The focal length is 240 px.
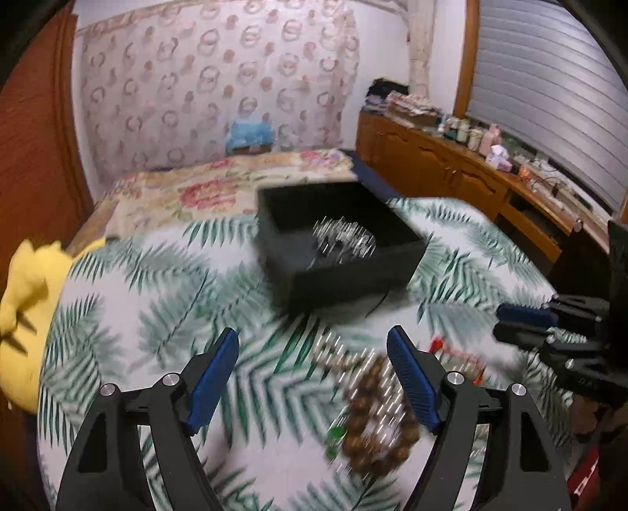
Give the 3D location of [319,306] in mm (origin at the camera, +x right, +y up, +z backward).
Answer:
(5, -32, -201)

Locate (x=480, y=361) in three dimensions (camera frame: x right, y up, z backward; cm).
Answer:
(15.6, -8.8, -17.4)

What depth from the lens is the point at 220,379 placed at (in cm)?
8.7

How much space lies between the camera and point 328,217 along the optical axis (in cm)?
28.8

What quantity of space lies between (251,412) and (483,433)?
186 mm

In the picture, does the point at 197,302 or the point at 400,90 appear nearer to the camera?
the point at 197,302

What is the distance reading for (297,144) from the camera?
6.239 ft

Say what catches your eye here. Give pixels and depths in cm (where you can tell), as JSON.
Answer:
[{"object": "brown bead bracelet", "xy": [376, 424]}, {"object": "black box", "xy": [314, 283], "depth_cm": 17.5}, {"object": "yellow plush toy", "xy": [27, 298]}, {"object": "silver hair comb", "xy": [342, 239], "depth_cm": 25.7}, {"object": "red cord", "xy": [456, 353]}]

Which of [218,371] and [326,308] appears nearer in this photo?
[218,371]

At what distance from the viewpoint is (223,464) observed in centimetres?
10.9

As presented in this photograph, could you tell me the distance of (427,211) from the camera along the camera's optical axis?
1.183 ft

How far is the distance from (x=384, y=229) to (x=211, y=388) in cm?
22.8

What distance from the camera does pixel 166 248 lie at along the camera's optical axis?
0.247 metres

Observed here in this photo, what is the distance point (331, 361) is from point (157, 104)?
2078 mm

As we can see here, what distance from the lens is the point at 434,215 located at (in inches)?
13.94

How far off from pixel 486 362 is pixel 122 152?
91.90 inches

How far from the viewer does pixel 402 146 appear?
1.531 meters

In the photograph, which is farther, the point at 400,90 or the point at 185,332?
the point at 400,90
